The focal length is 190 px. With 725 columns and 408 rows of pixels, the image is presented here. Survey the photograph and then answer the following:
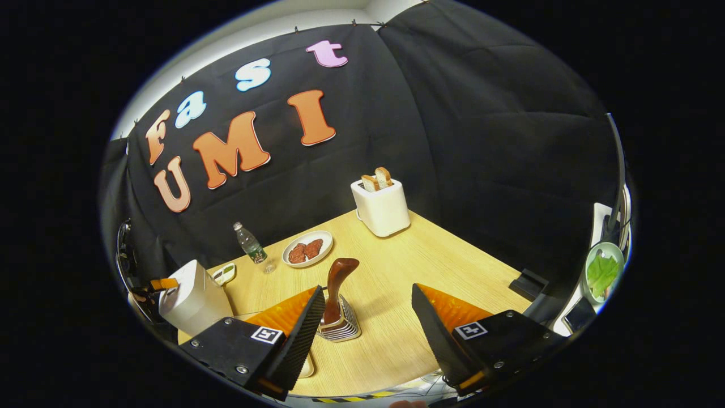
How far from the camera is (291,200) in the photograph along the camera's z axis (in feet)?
2.584

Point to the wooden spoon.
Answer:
(335, 289)

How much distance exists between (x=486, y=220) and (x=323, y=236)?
70.2 cm

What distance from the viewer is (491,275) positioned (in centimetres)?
27.9

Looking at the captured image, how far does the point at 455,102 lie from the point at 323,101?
1.939ft

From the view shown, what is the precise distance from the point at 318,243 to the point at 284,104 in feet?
2.272

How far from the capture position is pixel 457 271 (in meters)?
0.327

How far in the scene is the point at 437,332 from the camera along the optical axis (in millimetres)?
74

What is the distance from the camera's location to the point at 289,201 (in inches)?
30.88

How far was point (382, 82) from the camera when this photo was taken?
2.377 feet

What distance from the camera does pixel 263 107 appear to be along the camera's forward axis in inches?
23.74

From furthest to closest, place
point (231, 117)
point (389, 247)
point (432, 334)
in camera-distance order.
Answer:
point (231, 117) → point (389, 247) → point (432, 334)

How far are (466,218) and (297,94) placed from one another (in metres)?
1.042

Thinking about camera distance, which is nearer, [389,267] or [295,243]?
[389,267]

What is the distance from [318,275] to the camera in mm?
461

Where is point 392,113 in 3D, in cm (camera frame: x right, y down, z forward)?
(13.7, -54.1, 79.9)

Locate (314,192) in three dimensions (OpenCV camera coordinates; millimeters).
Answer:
(-234, -77, 812)

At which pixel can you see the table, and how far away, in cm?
(430, 267), 37.0 cm

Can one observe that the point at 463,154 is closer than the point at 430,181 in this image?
Yes

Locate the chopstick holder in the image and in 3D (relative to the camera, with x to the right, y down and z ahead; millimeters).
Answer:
(340, 326), at (-38, 208, 223)
